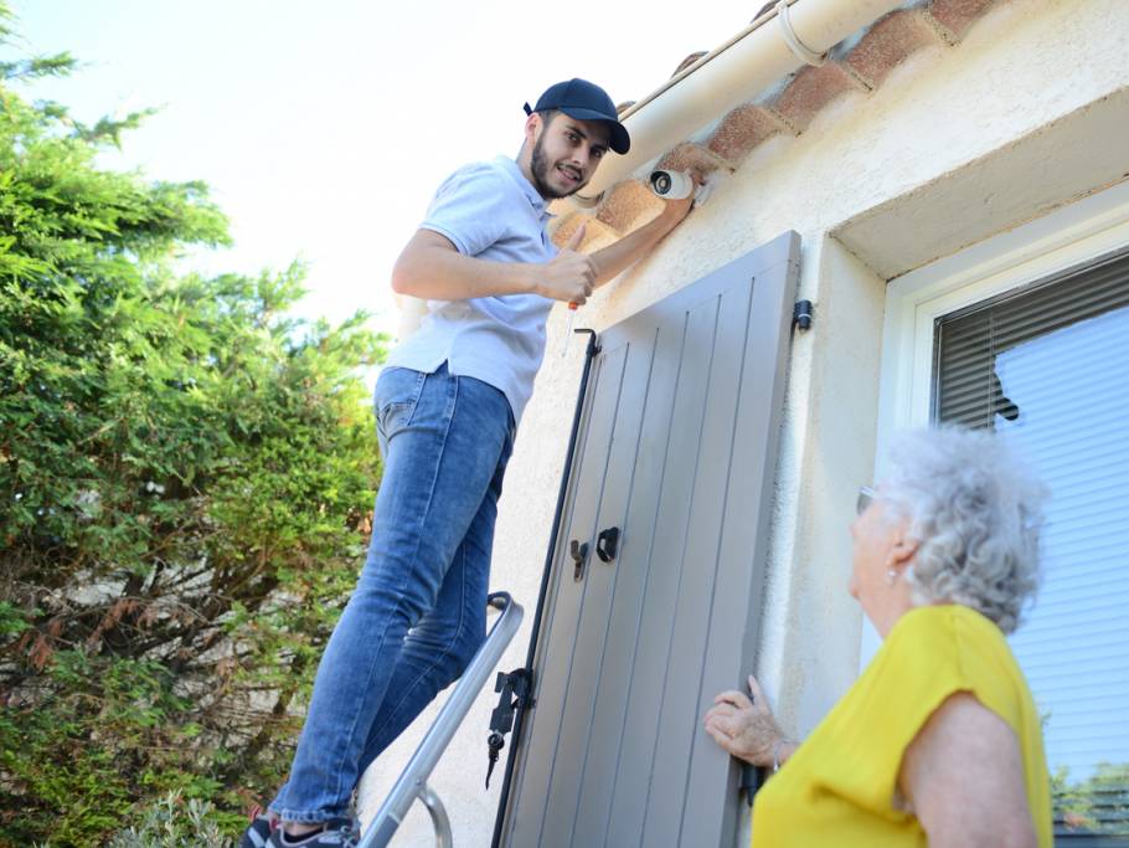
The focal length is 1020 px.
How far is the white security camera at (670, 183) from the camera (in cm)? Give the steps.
Edge pixels: (647, 184), (694, 184)
Physical size ≈ 13.7 cm
Apparent size = 694 − 647 = 47 px
Depth = focal length × physical size ÷ apparent size = 1020 × 13.7 ÷ 47 = 297.3 cm
